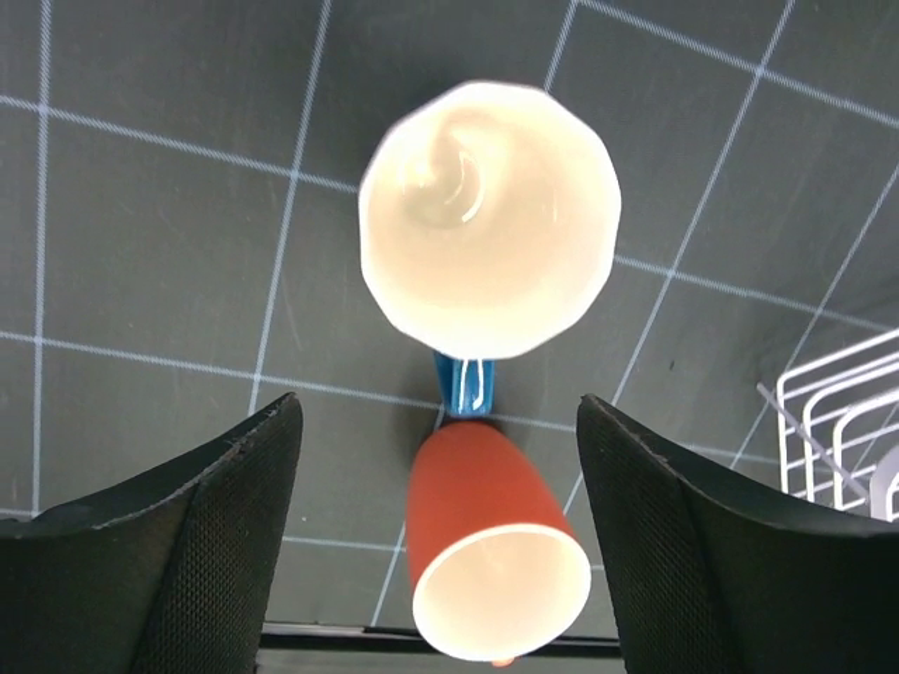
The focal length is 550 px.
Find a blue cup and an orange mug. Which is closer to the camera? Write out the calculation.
Blue cup: pixel (467, 379), depth: about 19.8 cm
Orange mug: pixel (497, 562), depth: about 29.8 cm
Compare the depths: 19.8 < 29.8
Answer: blue cup
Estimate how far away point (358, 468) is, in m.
0.33
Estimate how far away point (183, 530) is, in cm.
8.1
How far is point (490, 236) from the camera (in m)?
0.25
